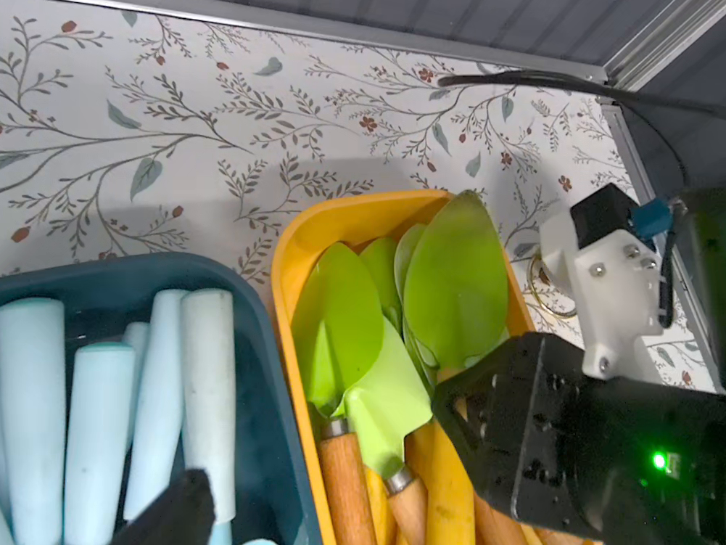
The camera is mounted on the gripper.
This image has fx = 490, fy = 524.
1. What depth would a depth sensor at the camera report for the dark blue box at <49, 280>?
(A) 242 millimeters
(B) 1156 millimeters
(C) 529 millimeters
A
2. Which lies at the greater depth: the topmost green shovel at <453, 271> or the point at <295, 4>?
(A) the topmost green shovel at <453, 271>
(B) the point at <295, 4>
B
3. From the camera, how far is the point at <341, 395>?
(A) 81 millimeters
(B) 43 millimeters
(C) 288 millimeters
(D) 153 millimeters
C
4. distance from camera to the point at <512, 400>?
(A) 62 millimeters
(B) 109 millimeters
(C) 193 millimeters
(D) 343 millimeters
C
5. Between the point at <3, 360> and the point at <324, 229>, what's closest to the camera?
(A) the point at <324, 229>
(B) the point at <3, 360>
B
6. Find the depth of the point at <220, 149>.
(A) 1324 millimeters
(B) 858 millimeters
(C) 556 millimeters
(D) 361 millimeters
D
